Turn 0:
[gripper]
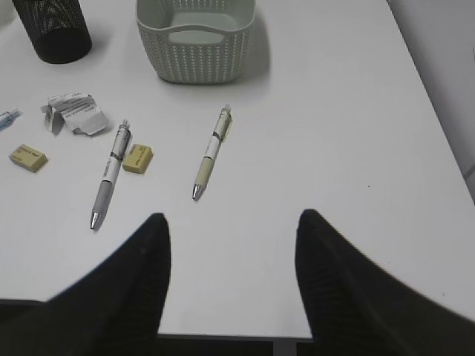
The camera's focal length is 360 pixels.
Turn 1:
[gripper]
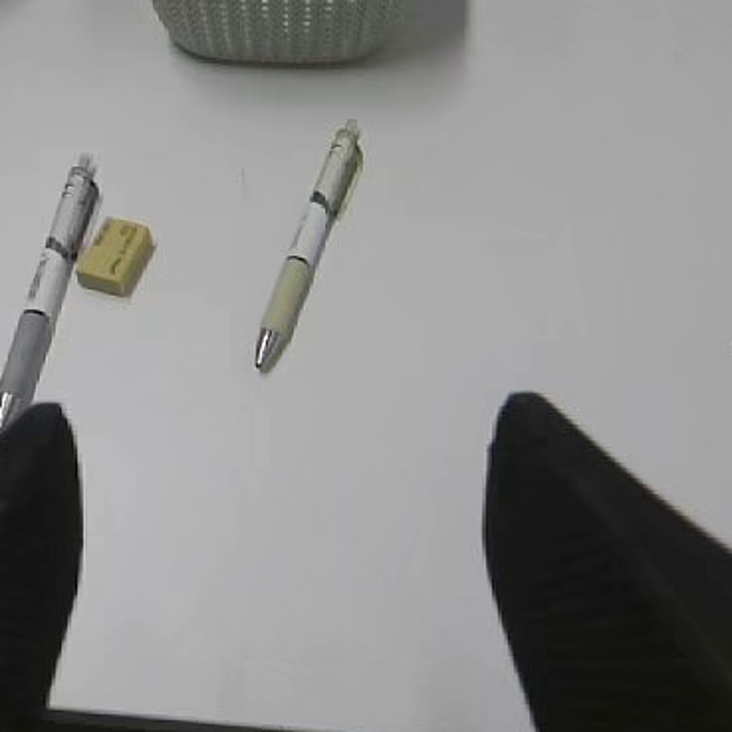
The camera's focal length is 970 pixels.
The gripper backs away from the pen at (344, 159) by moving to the left.
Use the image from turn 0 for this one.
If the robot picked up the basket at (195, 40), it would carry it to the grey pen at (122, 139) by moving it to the left in the frame.
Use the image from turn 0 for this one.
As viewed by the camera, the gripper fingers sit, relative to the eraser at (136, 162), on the right.
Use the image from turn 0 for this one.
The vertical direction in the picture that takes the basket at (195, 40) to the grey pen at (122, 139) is down.
